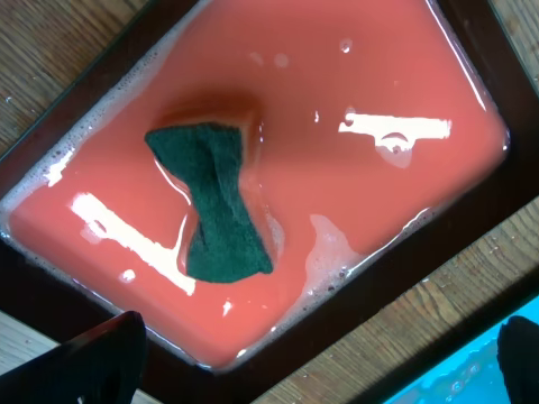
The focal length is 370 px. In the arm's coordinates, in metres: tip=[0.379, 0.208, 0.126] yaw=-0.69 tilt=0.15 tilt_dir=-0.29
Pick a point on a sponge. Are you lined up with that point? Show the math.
Sponge: pixel (195, 149)
Spot straight below the gripper: (291, 177)
Error right in the picture ~ -0.046 m
Error up in the picture ~ 0.024 m
Picture right, in the arm's axes = (cos(yaw), sin(yaw)) = (cos(-0.69), sin(-0.69)) = (0.771, -0.637)
Picture up, in the arm's axes = (-sin(yaw), cos(yaw)) = (0.637, 0.771)
Move = error right * picture right + error up * picture up = -0.046 * (0.771, -0.637) + 0.024 * (0.637, 0.771) = (-0.020, 0.048) m
New position = tip + move = (0.379, 0.208) + (-0.020, 0.048) = (0.359, 0.256) m
Length of the move = sqrt((-0.020)**2 + 0.048**2) = 0.052 m
Lined up (within 0.02 m)? 0.052 >= 0.02, so no
